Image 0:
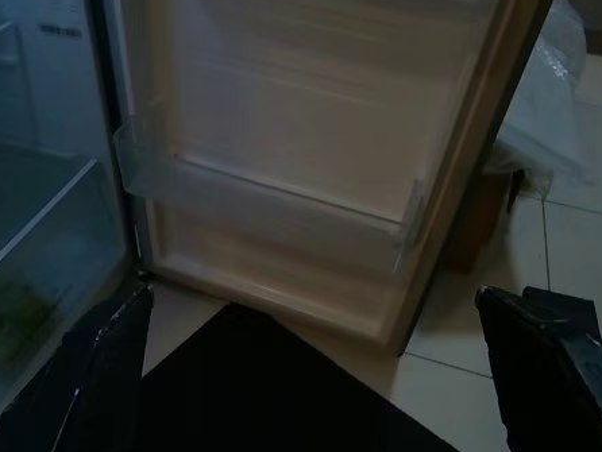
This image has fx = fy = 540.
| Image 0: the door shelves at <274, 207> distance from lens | 0.783 meters |
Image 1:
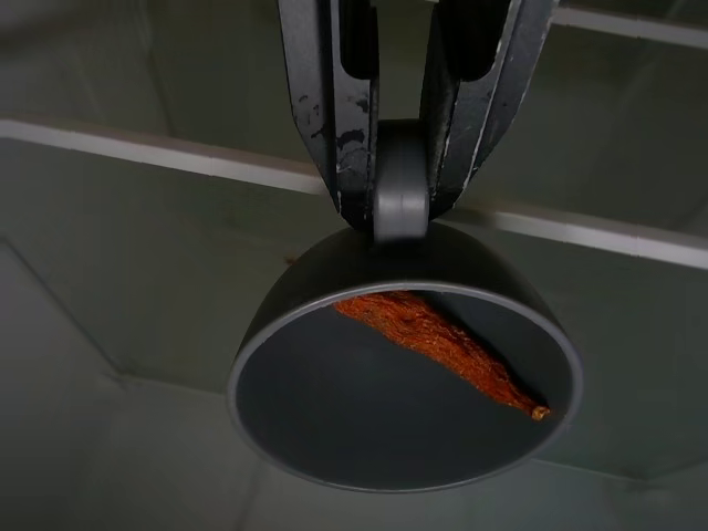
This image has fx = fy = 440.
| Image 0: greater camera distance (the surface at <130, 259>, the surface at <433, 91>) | the surface at <130, 259> |
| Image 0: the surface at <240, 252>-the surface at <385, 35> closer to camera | the surface at <385, 35> |
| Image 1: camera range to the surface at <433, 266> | 0.083 meters |
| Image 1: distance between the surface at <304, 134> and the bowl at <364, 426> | 0.121 meters |
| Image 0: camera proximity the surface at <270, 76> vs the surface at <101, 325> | the surface at <101, 325> |
